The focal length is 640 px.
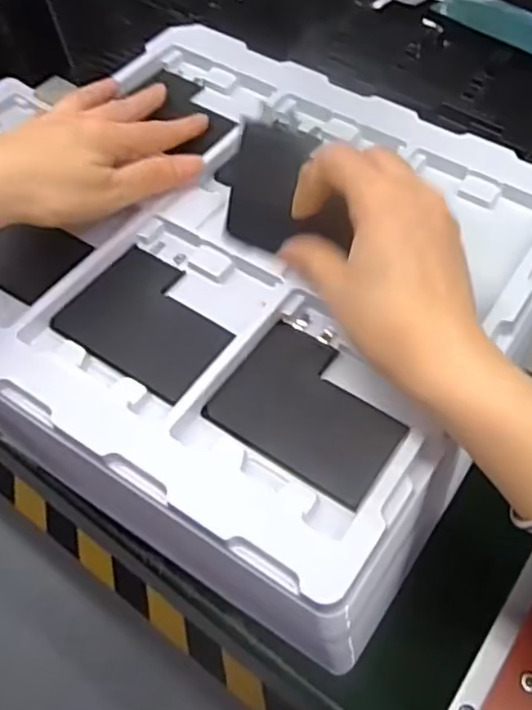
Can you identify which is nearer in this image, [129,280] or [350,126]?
[129,280]

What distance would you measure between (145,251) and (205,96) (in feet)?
0.44

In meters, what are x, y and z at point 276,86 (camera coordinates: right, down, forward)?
(0.012, -0.180, 0.430)

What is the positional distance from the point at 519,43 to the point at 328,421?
35.6 cm

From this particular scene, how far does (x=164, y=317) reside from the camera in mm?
347

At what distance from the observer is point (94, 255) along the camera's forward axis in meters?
0.37

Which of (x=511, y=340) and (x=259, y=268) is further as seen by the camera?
(x=259, y=268)

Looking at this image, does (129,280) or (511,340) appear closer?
(511,340)

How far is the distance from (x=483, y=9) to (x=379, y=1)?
0.09 m

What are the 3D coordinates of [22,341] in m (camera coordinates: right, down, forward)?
(-0.116, -0.008, 0.350)

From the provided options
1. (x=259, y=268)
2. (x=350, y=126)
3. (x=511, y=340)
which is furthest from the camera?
(x=350, y=126)

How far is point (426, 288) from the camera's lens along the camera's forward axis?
0.832 ft

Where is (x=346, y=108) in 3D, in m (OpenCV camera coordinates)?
(0.056, -0.161, 0.410)

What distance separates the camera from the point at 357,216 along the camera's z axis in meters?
0.27

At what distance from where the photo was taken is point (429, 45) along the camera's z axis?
1.564 ft

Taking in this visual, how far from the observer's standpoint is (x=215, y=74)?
45.0 cm

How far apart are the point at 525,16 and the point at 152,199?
1.128 feet

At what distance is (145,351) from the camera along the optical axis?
1.097 feet

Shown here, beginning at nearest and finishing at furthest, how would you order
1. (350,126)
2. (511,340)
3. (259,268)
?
(511,340), (259,268), (350,126)

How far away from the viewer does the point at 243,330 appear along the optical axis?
330 mm

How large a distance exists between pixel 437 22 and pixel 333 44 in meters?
0.09

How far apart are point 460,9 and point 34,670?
1293 millimetres

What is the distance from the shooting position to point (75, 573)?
128.5 cm
